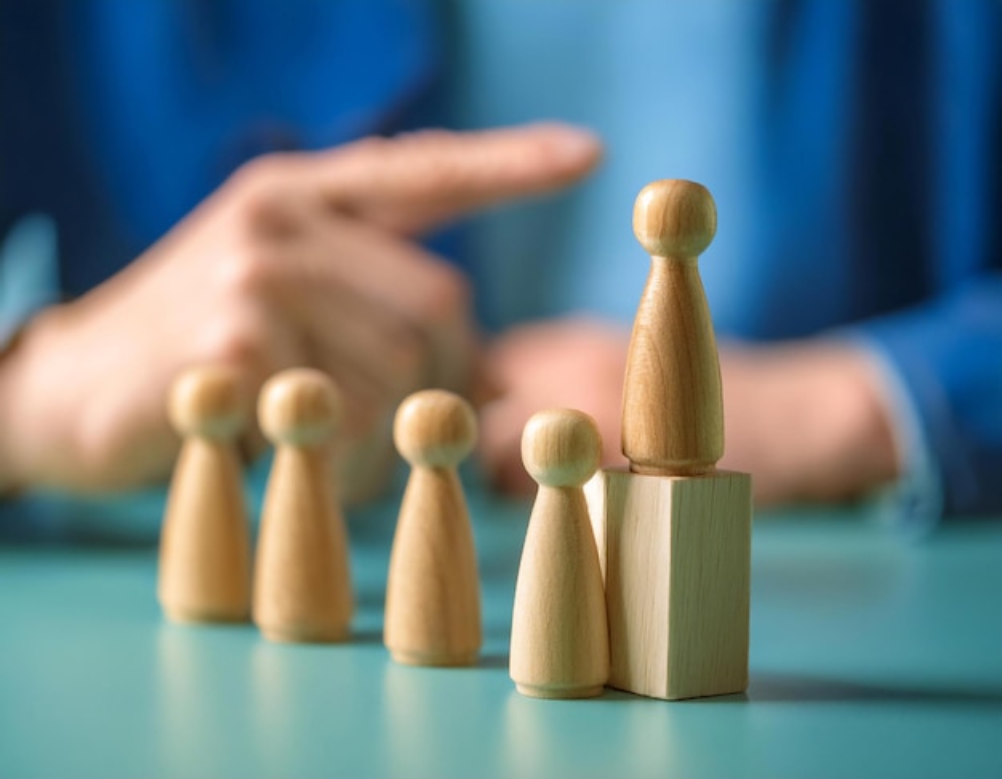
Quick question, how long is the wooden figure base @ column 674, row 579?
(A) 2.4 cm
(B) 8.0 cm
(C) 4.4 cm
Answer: (C) 4.4 cm
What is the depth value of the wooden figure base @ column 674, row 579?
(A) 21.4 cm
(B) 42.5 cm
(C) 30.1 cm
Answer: (B) 42.5 cm
